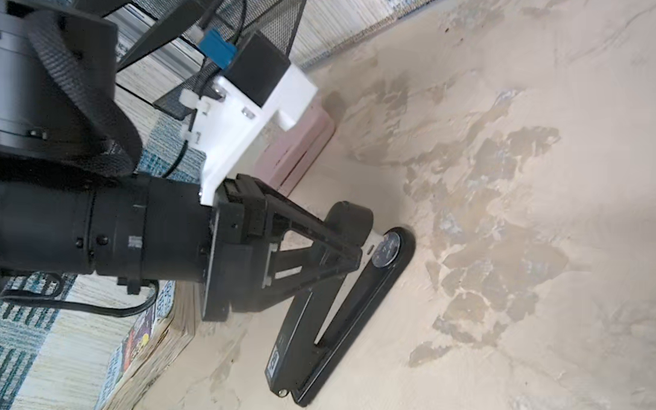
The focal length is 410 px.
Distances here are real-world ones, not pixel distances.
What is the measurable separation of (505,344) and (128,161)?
0.226m

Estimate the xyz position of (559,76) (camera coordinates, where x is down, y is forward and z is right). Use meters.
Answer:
(-0.083, 0.276, 0.162)

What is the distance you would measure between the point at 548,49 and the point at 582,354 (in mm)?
210

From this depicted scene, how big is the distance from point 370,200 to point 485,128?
11.7 centimetres

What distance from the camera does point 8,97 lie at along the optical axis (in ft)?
0.660

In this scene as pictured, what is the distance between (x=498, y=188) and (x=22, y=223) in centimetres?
27.2

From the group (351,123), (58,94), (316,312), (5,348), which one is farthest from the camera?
(5,348)

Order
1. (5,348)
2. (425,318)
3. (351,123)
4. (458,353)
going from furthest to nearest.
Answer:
(5,348), (351,123), (425,318), (458,353)

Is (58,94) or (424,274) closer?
(58,94)

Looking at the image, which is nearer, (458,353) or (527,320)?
(527,320)

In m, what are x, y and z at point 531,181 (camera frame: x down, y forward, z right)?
(-0.013, 0.253, 0.133)

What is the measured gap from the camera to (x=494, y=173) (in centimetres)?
28.0

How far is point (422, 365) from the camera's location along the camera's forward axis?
25.2cm

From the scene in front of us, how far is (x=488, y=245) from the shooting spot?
256 mm

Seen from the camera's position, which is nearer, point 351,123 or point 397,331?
point 397,331

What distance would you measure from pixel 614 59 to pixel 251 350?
0.379 metres

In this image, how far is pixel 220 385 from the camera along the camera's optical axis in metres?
0.427

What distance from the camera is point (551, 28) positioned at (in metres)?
0.301

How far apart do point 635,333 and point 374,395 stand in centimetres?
16.4

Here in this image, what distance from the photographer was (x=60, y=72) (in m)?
0.203

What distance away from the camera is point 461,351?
0.770 feet

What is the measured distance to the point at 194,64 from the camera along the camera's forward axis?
79.8cm

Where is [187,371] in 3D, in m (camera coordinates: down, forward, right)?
(0.192, 0.497, -0.168)
